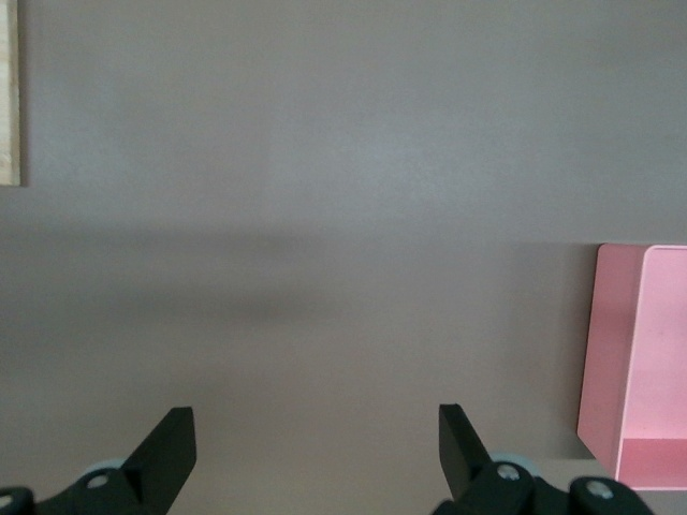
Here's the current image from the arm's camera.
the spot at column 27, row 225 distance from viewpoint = 56 cm
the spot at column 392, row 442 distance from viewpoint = 62 cm
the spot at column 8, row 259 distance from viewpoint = 56 cm
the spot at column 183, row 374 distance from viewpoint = 59 cm
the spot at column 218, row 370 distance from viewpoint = 60 cm
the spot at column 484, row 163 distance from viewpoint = 57 cm
